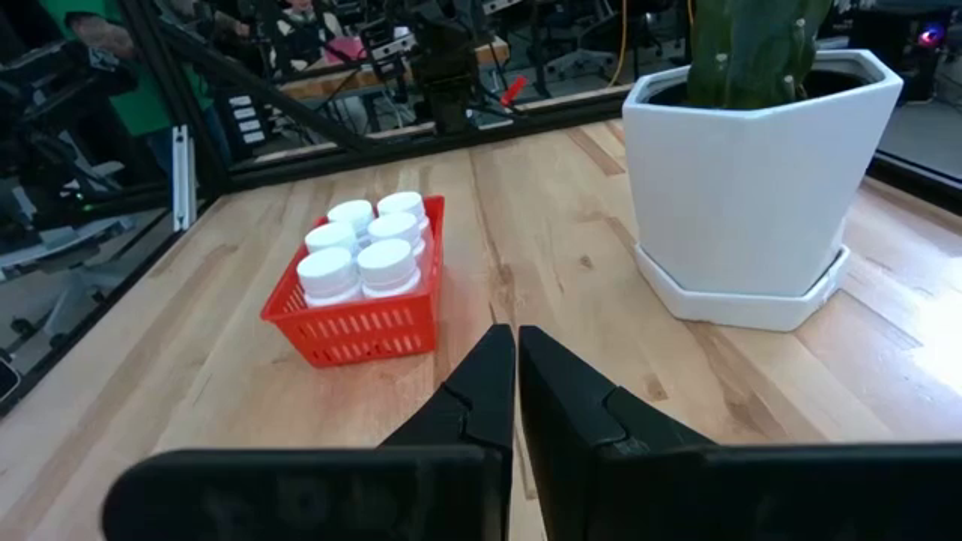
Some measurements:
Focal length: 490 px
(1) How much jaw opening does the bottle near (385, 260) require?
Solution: roughly 34 millimeters
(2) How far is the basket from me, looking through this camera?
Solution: roughly 315 millimeters
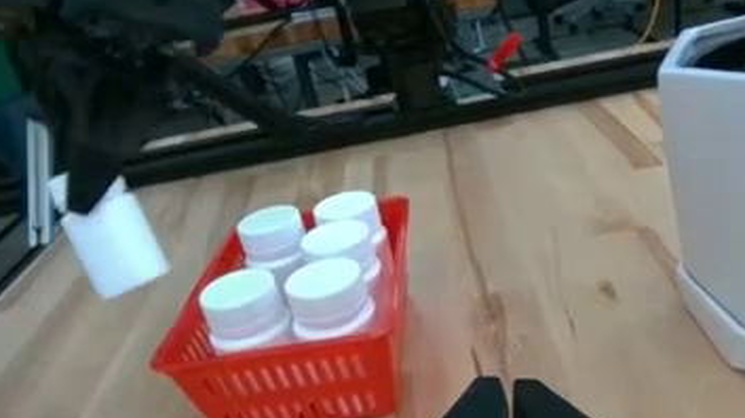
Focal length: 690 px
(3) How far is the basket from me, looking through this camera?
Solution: roughly 315 millimeters
